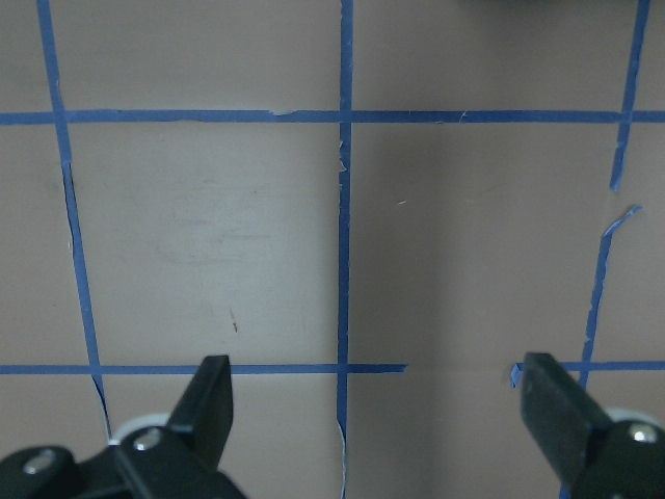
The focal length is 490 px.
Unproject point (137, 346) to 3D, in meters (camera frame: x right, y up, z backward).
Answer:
(-0.194, -0.094, -0.463)

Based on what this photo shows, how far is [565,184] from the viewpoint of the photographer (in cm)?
42.6

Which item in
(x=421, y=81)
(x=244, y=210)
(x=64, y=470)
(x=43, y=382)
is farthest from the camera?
(x=43, y=382)

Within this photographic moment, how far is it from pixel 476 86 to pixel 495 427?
332 mm

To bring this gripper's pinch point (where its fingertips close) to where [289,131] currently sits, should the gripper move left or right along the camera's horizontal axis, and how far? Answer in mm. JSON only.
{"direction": "left", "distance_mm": 55}

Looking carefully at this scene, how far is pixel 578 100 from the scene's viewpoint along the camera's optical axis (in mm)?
406

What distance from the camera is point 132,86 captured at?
1.309 ft

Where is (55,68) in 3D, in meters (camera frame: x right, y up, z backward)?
(-0.233, 0.147, -0.394)

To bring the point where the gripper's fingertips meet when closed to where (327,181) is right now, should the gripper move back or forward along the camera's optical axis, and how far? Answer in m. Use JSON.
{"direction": "forward", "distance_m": 0.263}

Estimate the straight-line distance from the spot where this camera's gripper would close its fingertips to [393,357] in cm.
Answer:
32.1

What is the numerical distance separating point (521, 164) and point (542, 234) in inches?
2.66

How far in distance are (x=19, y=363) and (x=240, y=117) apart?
0.32m

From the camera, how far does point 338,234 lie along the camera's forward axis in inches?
17.15

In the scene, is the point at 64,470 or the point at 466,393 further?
the point at 466,393

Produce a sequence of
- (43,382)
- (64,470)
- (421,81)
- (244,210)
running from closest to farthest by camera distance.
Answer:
(64,470), (421,81), (244,210), (43,382)

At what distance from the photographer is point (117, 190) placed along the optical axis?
42.2 centimetres

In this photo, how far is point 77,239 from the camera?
433 millimetres

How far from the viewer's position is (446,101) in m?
0.41

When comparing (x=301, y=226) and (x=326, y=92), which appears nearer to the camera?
(x=326, y=92)

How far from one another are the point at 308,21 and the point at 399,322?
275mm

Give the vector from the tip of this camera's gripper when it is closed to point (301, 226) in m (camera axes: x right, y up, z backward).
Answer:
(-0.046, 0.058, -0.274)

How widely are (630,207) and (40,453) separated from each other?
469 mm

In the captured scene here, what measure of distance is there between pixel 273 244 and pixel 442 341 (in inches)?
7.28

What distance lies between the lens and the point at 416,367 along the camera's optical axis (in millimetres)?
474

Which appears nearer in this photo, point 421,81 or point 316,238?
point 421,81

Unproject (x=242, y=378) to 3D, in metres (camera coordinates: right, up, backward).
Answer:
(-0.096, -0.128, -0.474)

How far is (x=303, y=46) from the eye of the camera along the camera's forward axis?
15.46 inches
